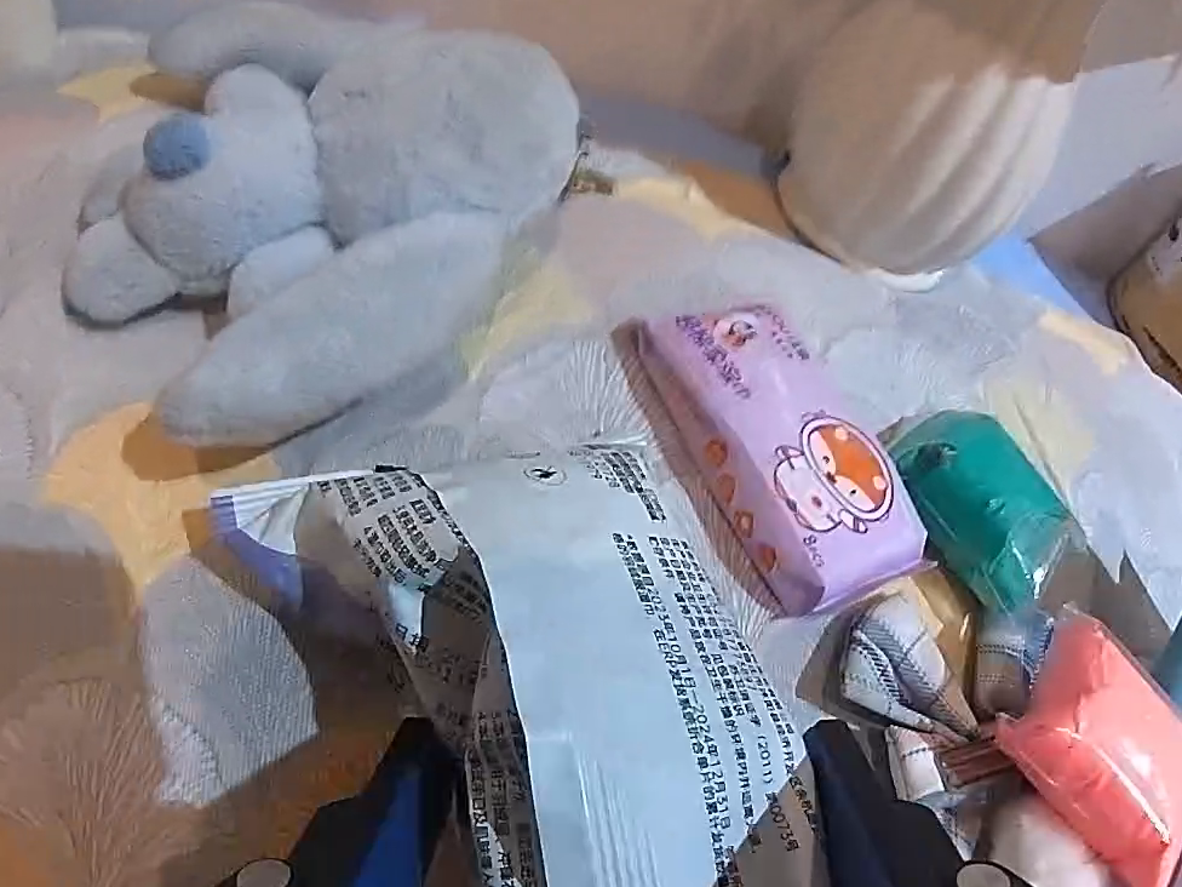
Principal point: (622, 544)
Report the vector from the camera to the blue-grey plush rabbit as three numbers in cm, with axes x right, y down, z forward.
-6.2, -7.3, 14.3
